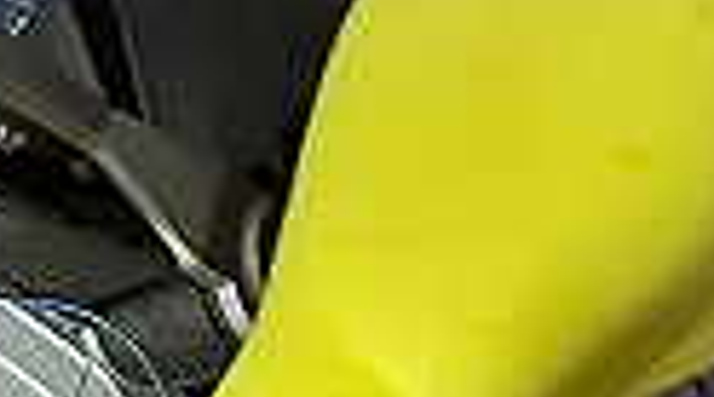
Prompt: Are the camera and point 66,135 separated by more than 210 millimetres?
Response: yes

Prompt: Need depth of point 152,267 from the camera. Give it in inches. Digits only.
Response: 11.4

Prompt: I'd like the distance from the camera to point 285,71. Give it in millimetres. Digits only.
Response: 352

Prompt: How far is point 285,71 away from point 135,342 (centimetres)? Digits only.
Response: 20.4

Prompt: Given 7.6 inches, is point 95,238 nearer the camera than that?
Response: no

